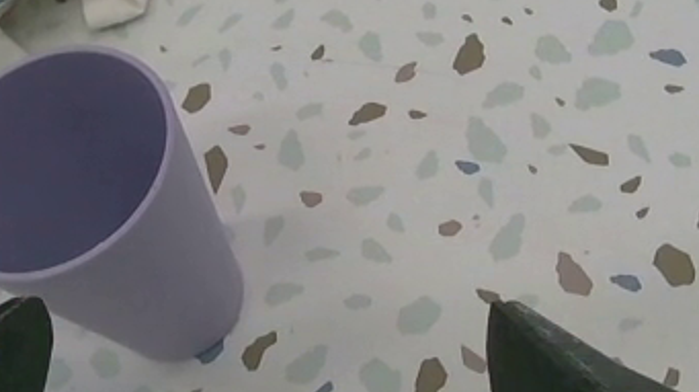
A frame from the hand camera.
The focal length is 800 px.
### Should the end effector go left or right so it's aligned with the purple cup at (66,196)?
Left.

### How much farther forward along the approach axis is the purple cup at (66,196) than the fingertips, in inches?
Around 5.1 in.

